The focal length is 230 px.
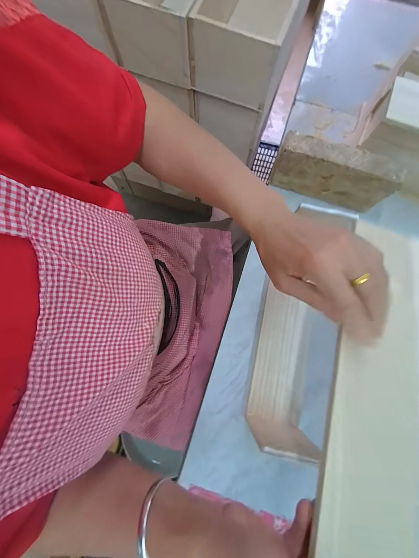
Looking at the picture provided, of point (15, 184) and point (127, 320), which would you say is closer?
point (15, 184)

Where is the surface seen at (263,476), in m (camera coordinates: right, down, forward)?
(0.085, 0.316, 0.363)

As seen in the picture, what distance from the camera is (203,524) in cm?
19.6

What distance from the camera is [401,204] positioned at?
46.0cm

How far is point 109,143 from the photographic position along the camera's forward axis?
0.21m

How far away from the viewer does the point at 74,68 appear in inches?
6.88

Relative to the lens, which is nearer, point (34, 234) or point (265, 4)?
point (34, 234)

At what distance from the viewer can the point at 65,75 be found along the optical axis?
168 mm

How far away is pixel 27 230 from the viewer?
0.14 m

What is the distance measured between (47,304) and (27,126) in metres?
0.12

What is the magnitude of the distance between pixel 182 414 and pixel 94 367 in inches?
12.47

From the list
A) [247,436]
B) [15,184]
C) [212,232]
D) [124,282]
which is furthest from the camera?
[212,232]

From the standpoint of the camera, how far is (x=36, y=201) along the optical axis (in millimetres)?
150

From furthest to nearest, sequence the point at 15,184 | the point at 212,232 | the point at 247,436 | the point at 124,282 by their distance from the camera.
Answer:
the point at 212,232 > the point at 247,436 > the point at 124,282 > the point at 15,184

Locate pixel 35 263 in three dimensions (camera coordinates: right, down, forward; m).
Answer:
(-0.114, -0.010, 0.149)

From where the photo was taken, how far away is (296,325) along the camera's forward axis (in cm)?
41.7

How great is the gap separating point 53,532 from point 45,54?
415 mm

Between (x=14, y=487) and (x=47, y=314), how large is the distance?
118mm

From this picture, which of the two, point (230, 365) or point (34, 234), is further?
point (230, 365)

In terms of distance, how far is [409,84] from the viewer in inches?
14.07

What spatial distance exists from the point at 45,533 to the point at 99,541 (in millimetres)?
56

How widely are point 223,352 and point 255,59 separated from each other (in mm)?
444

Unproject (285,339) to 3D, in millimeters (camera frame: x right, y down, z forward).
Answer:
(138, 109, 413)
